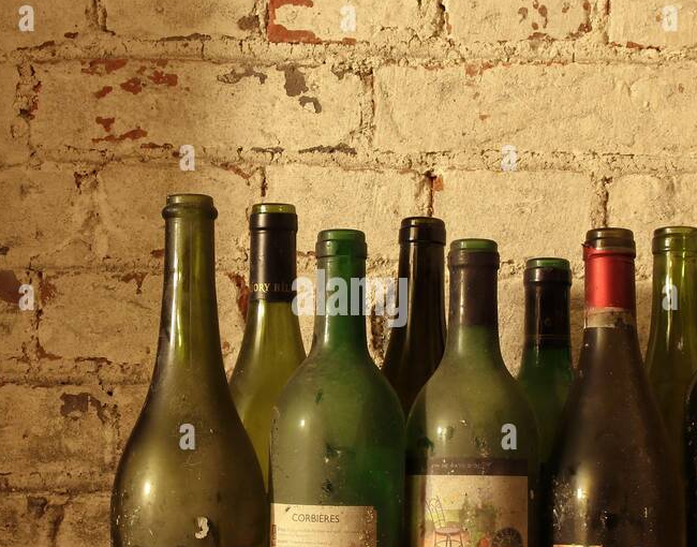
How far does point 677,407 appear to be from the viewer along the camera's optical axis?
46.8 inches

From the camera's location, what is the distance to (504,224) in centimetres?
131

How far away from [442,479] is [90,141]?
1.90 feet

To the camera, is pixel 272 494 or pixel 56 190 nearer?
pixel 272 494

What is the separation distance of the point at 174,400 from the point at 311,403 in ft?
0.46

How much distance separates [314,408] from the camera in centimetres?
105

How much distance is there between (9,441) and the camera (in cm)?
131

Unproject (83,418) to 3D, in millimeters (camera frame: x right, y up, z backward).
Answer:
(-284, -156, -1306)

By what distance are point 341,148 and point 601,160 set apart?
0.91ft

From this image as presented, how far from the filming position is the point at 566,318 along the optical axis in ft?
3.87

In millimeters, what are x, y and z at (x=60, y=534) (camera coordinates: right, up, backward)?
(-307, -278, -1291)

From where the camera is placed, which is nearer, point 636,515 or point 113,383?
point 636,515

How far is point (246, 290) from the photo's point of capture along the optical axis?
131 centimetres

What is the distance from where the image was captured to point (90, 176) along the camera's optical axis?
1339 mm

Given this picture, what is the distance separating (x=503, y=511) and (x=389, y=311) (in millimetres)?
330

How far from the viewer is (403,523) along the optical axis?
1.04 meters

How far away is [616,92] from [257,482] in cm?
58

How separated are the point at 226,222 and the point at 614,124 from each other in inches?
16.9

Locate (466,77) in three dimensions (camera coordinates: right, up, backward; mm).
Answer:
(128, 211, -1338)

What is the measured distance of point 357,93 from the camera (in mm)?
1339
